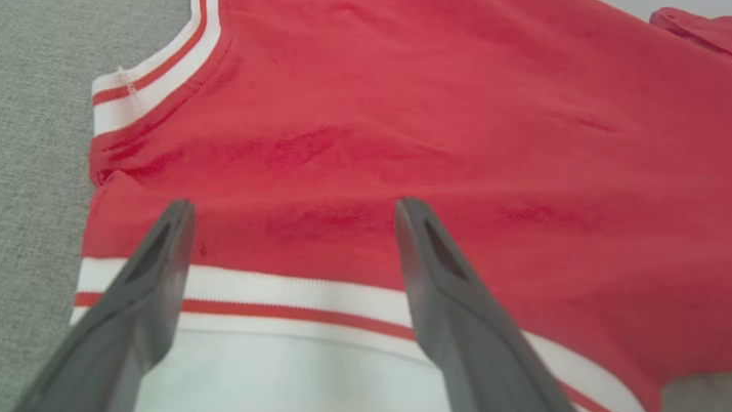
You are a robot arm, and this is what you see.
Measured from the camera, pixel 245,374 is 13.1 cm away.
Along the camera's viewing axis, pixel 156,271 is 8.3 cm out.
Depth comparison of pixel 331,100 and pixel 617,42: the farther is pixel 617,42.
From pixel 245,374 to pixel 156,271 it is 6.0 cm.
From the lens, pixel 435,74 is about 24.8 cm away.
